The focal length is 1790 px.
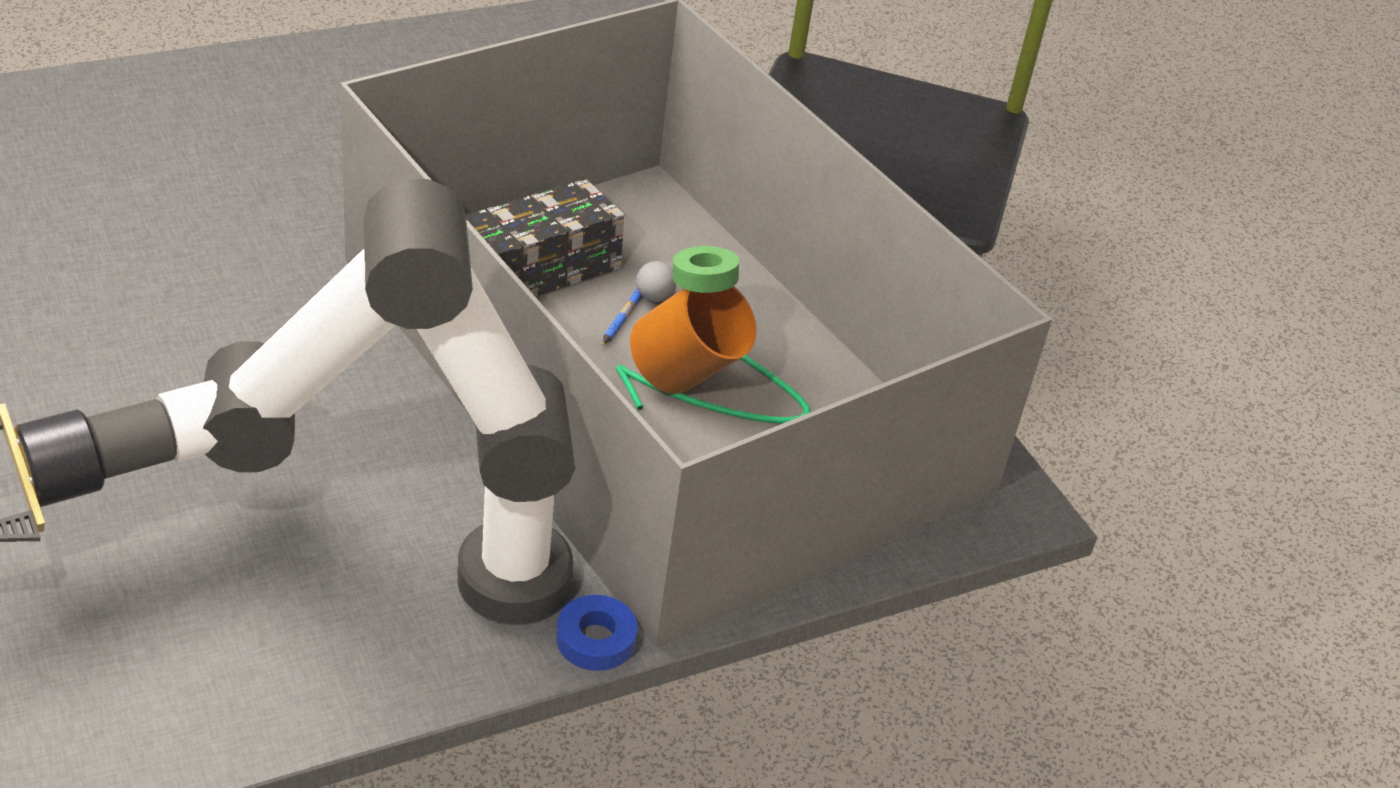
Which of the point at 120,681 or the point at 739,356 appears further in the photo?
the point at 739,356

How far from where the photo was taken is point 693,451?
1.730 meters

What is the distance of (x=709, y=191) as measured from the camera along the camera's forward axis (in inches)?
78.73

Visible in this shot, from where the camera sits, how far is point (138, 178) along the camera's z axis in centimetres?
195.3

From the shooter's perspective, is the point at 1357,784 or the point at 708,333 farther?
the point at 1357,784

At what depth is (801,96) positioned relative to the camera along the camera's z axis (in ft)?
9.686

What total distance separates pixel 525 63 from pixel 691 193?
0.890ft

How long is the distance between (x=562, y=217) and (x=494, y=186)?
0.122 m

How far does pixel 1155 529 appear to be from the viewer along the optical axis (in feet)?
9.685

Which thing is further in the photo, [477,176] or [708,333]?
[477,176]

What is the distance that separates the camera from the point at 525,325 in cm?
156.1

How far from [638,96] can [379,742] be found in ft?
2.748

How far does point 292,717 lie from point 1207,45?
3273 millimetres

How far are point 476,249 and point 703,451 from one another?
0.306 metres

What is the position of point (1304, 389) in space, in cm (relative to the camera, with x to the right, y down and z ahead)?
(110.4, -0.8, 326.4)

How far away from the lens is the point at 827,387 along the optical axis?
5.972ft

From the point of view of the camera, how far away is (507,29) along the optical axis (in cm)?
226.0

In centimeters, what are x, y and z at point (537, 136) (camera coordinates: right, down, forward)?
(-17.6, -27.9, 193.3)

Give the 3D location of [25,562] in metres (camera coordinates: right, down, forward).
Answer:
(-0.582, 0.145, 1.542)

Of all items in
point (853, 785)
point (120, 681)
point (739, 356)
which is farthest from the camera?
point (853, 785)

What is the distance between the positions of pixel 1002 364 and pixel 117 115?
107.2cm

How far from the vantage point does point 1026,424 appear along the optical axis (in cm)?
310.8

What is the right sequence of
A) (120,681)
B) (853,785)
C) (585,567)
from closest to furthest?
(120,681) < (585,567) < (853,785)
